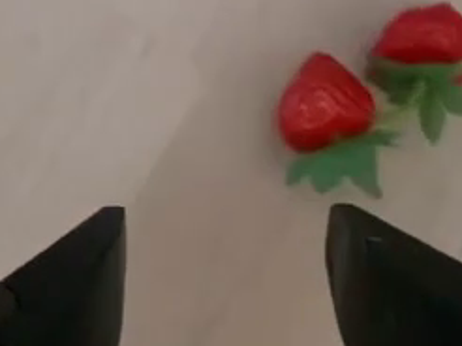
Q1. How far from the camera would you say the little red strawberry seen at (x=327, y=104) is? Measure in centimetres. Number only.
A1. 18.9

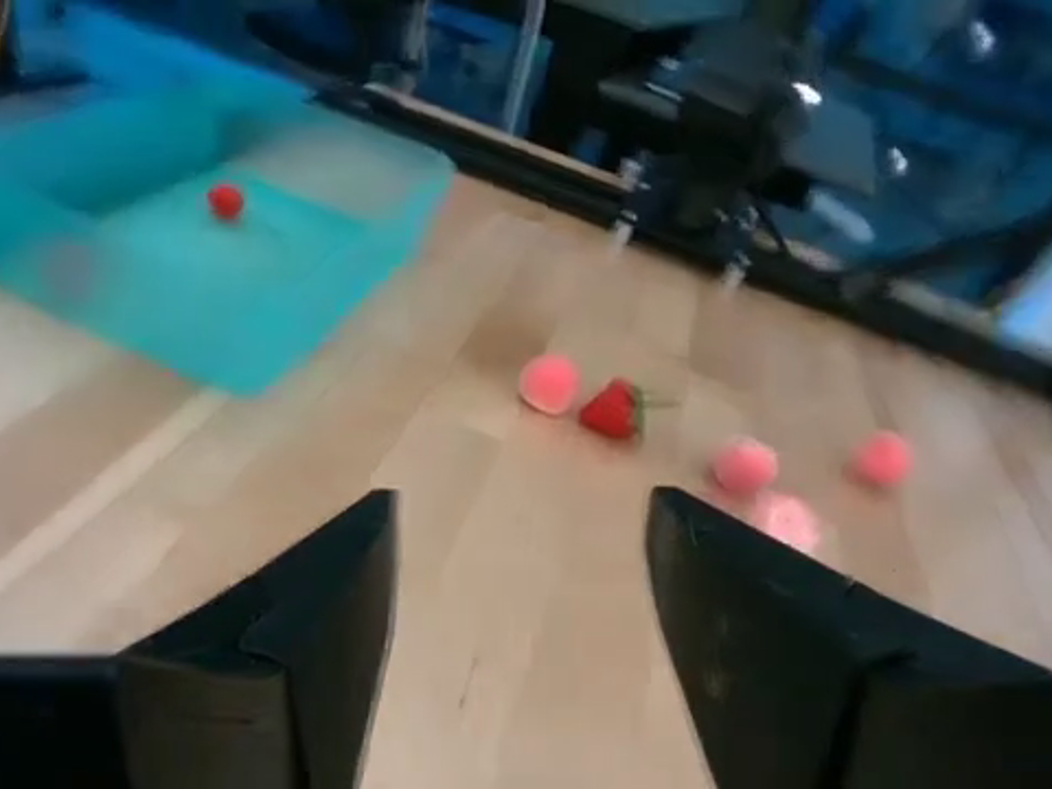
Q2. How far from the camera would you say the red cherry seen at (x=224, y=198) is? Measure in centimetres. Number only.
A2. 46.3

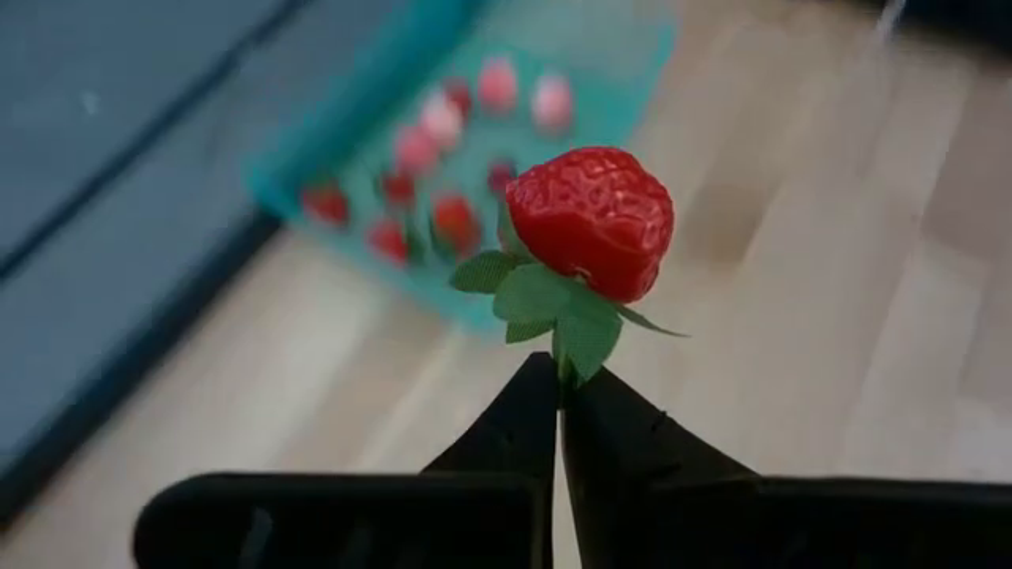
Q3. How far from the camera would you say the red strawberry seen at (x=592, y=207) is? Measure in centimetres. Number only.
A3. 9.5

